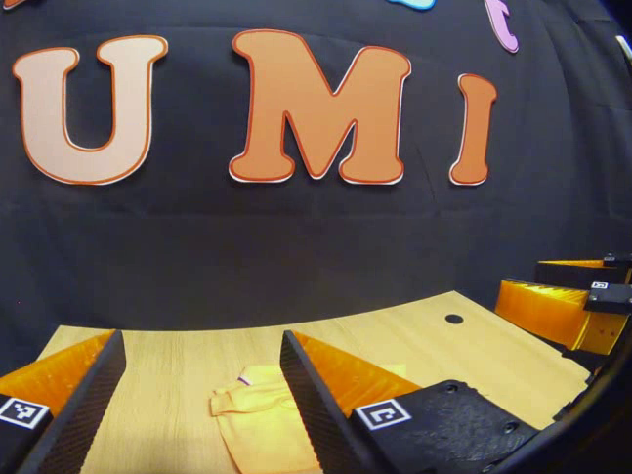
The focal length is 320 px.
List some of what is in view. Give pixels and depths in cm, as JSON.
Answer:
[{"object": "shirt", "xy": [262, 429], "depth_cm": 41.2}]

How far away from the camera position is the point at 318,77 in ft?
1.652

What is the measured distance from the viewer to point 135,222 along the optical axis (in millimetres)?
512

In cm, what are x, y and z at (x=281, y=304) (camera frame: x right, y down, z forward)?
(-7.0, 17.3, 69.5)

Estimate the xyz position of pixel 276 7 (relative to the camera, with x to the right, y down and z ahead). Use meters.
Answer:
(-0.027, -0.471, 0.431)

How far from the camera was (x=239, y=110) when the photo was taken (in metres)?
0.498

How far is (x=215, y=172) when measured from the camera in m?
0.528

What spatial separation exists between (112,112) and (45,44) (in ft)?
0.786

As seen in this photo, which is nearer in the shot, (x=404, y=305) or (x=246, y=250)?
(x=246, y=250)

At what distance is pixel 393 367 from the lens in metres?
0.606

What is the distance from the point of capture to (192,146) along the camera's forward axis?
1.636 feet

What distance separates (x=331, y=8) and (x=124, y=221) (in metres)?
0.641

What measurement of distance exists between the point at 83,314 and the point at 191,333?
0.824ft

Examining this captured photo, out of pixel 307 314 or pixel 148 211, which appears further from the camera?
pixel 307 314

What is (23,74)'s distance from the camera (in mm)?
315

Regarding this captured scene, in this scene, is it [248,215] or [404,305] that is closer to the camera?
[248,215]

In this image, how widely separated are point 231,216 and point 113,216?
0.229m

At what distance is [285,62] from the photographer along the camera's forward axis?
478mm
